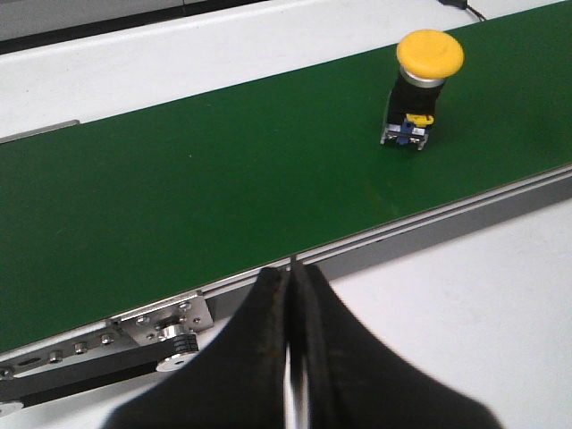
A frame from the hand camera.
Prompt: Which side edge of the frame is the round-capped yellow push button at pixel [430, 54] farthest from: right or left?
Response: left

Prompt: Which way should the wrist camera pan, right or left, to bring the round-capped yellow push button at pixel [430, 54] to the middle of the image?
Response: right

